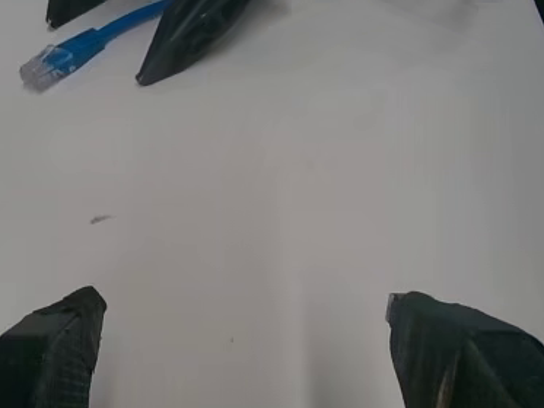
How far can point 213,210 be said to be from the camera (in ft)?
0.600

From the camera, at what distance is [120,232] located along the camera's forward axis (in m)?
0.177

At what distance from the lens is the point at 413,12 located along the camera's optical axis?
25.6 centimetres

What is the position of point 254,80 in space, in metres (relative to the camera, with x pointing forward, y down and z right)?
(0.225, -0.046, -0.007)

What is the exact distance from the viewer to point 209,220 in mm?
180

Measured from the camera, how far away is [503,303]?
16.2 cm

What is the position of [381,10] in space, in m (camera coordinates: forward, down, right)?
(0.257, -0.080, 0.045)

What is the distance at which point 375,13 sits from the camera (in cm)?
25.5

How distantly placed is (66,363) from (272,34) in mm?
193

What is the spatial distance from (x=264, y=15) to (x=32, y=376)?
0.215m

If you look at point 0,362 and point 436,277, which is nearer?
point 0,362

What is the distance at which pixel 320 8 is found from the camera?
0.844ft

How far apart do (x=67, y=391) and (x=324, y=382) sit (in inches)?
3.25

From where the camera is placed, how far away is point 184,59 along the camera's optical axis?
8.99 inches

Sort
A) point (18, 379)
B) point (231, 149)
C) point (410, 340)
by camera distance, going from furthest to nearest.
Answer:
1. point (231, 149)
2. point (410, 340)
3. point (18, 379)

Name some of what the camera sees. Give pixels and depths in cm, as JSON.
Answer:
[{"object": "plug", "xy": [60, 60], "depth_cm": 23.0}]

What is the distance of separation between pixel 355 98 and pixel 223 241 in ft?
0.262
